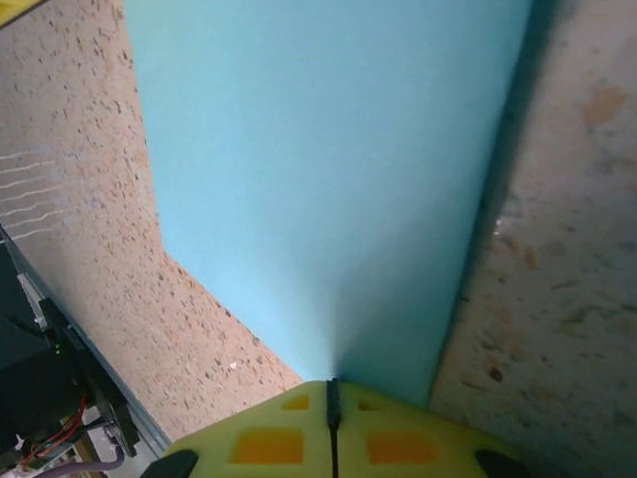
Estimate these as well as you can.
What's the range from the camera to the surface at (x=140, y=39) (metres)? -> Estimated at 0.103 metres.
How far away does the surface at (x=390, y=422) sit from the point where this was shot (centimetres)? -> The surface at (x=390, y=422) sits about 7.1 centimetres away.
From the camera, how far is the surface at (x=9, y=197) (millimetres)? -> Close to 395 millimetres.
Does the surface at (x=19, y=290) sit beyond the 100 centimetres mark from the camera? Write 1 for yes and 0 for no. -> 0
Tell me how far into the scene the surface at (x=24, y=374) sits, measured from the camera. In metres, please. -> The depth is 0.362 metres.
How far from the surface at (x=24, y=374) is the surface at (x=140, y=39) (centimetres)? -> My estimate is 36.8 centimetres.
